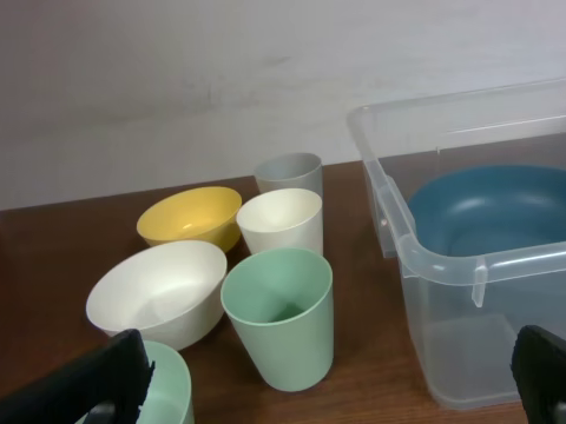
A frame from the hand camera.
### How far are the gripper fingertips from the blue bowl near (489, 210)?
14.2 in

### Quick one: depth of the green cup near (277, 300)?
11.7 in

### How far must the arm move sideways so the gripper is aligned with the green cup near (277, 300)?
left: 1.8 in

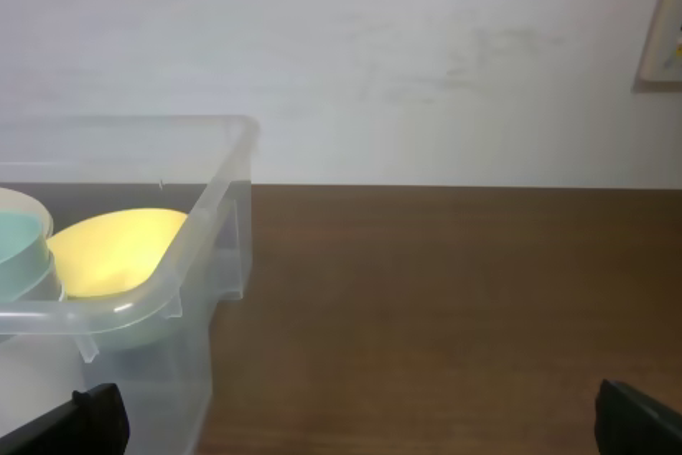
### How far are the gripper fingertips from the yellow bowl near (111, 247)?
13.6 in

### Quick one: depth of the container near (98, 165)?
16.7 in

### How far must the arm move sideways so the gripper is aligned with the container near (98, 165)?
left: 9.2 in

